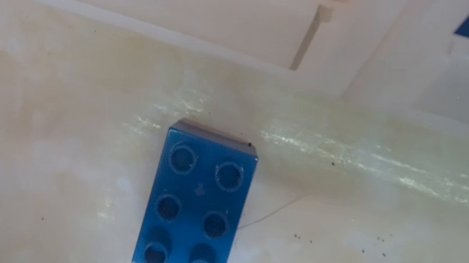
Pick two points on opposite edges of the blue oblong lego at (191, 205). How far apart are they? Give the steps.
Physical size ≈ 3.1 cm
Edges: (150, 193), (239, 220)
Size in pixels = sqrt((239 - 150)^2 + (220 - 193)^2) = 93 px
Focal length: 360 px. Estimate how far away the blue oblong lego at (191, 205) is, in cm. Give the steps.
Depth = focal length * physical size / size in pixels = 360 * 3.1 / 93 = 12.0 cm
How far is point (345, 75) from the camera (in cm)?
9.7
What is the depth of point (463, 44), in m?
0.083
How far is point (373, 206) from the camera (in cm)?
13.4
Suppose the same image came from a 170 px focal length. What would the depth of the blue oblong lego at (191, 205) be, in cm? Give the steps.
Depth = focal length * physical size / size in pixels = 170 * 3.1 / 93 = 5.7 cm
